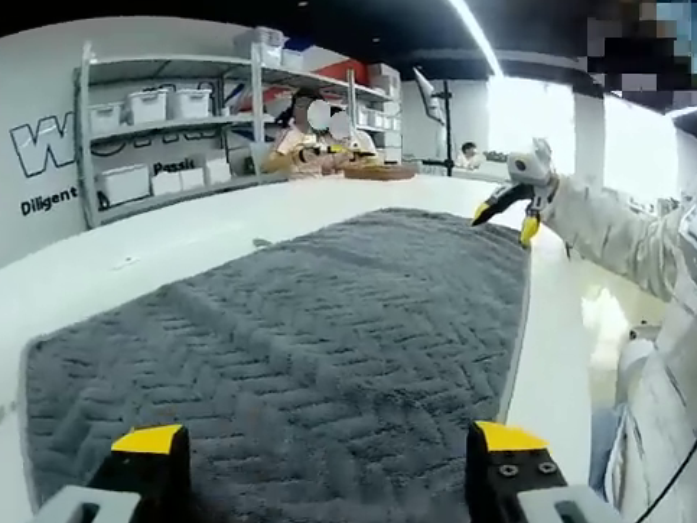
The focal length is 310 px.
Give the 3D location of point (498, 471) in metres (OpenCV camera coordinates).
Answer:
(0.048, 0.062, 0.069)

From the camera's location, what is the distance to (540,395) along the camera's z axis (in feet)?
0.52

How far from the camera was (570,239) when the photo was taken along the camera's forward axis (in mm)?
461

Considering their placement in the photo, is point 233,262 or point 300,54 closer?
point 233,262

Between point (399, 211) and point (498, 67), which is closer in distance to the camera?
point (399, 211)

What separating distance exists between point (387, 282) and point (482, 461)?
23.6 cm

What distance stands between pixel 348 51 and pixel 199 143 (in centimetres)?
308.4

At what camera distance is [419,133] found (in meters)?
5.46

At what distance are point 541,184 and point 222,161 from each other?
2.68 meters

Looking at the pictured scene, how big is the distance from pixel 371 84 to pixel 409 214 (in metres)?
5.12

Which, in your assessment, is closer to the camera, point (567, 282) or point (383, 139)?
point (567, 282)

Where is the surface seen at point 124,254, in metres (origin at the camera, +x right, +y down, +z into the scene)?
(-0.391, -0.023, 0.435)

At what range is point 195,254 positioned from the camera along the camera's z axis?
16.20 inches

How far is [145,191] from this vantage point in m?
1.96

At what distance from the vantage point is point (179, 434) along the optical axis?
0.09 meters

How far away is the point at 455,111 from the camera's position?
17.176 feet

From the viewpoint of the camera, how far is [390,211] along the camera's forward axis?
25.91 inches

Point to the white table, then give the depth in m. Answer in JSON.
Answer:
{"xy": [74, 279], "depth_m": 0.338}
